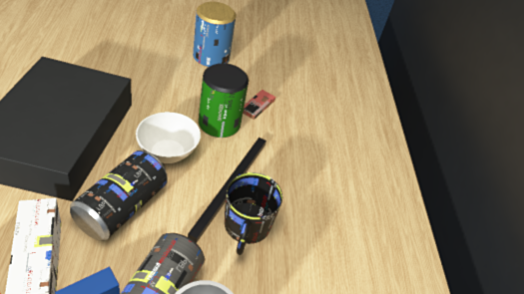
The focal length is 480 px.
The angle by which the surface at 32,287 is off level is 0 deg.
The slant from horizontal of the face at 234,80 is 0 deg.
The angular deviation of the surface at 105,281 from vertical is 90 deg.
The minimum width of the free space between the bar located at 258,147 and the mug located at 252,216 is 1 centimeter.
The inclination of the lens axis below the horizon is 46 deg.
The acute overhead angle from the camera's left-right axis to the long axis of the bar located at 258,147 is 64 deg.
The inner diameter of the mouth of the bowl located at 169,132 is 9 centimeters.
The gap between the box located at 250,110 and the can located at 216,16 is 10 centimeters.
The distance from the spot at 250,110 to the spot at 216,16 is 19 centimeters.
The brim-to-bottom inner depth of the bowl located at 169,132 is 4 centimeters.
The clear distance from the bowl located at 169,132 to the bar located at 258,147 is 7 centimeters.
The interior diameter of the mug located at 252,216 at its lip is 8 centimeters.
